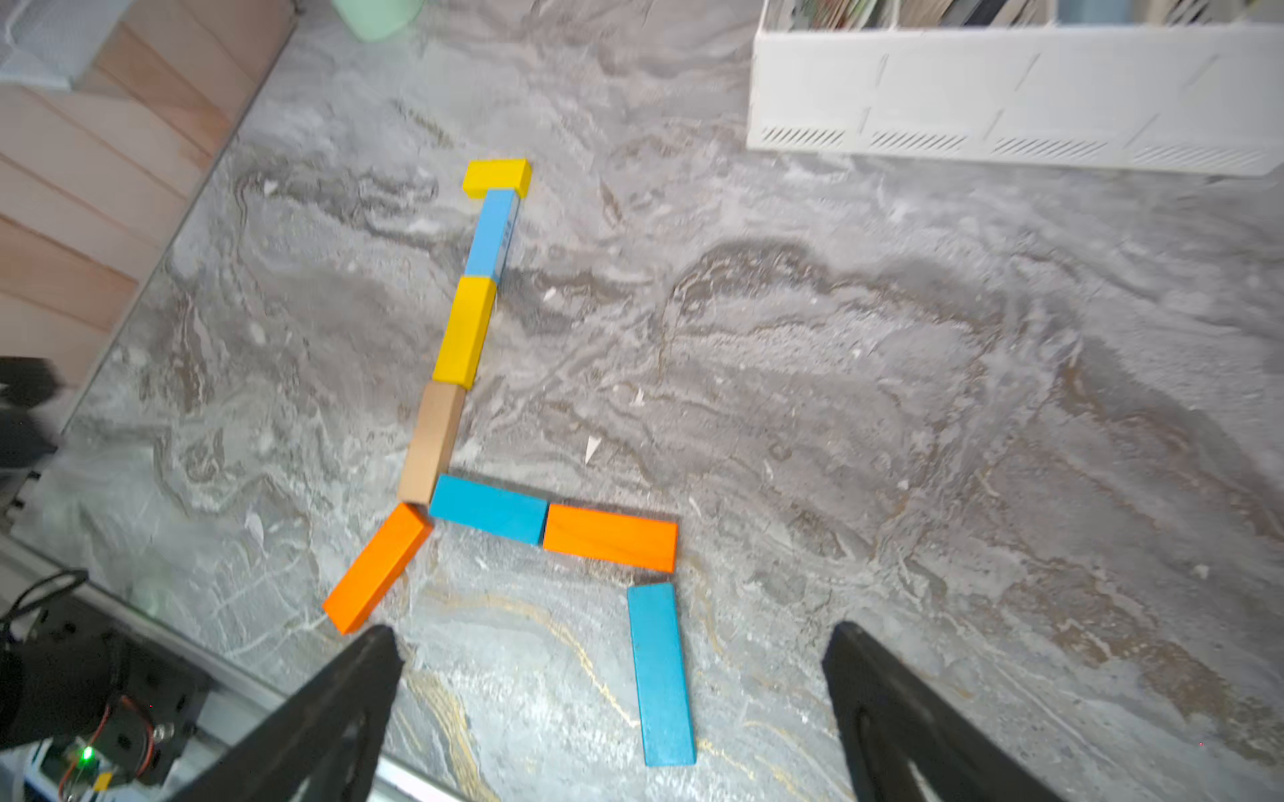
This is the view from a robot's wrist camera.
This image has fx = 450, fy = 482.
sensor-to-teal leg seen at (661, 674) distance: 271 mm
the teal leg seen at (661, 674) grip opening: 30 mm
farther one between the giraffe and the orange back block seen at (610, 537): the giraffe
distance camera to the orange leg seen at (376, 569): 333 mm
